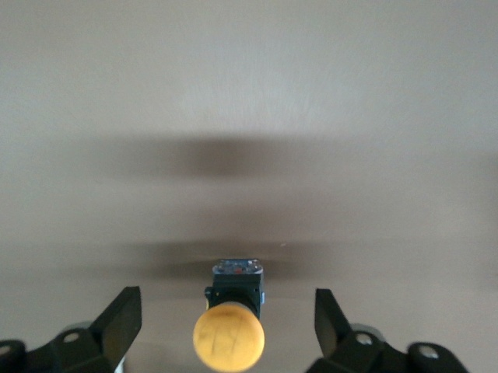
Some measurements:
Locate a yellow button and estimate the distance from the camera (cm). (229, 333), 15.3 centimetres
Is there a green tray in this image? nope
